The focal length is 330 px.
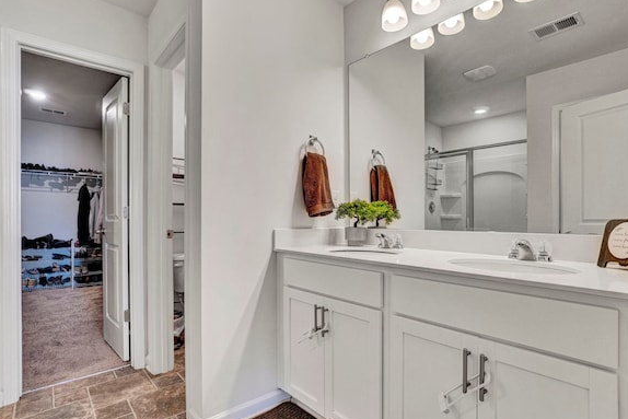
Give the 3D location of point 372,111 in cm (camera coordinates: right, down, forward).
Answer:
(39, -66, 221)

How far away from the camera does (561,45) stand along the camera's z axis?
141 centimetres

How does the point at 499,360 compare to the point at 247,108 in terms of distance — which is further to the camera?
the point at 247,108

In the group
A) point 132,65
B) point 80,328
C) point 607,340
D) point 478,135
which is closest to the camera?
point 607,340

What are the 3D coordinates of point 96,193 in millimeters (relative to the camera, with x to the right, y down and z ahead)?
(-3423, -258, 5258)

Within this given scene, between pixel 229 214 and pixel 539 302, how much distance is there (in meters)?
1.32

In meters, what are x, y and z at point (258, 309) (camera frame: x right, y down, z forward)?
(-0.30, 0.54, 1.78)

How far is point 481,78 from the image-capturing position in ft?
5.52

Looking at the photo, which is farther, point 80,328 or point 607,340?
point 80,328

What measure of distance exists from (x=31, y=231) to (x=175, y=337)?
3933 mm

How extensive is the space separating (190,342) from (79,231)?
4.62 metres

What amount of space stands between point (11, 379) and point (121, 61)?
204cm

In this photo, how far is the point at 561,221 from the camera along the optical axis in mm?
1384

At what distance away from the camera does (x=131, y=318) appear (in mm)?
2319

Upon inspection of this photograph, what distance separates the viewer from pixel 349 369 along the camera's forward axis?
1419mm

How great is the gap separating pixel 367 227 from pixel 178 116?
2.05 meters

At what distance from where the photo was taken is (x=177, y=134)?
3.18 m

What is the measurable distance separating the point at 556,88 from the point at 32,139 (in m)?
6.42

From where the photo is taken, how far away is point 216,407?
5.24 ft

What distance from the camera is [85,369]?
228 centimetres

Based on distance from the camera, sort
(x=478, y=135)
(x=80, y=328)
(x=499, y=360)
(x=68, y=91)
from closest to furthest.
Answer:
(x=499, y=360) → (x=478, y=135) → (x=80, y=328) → (x=68, y=91)

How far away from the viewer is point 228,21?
5.55 ft
